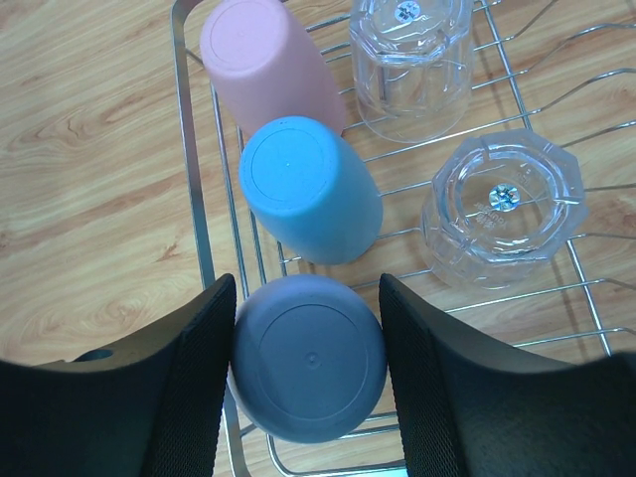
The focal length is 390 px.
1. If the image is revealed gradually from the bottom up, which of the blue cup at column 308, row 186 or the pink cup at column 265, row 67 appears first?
The blue cup
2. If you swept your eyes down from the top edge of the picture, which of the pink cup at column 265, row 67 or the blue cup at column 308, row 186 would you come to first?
The pink cup
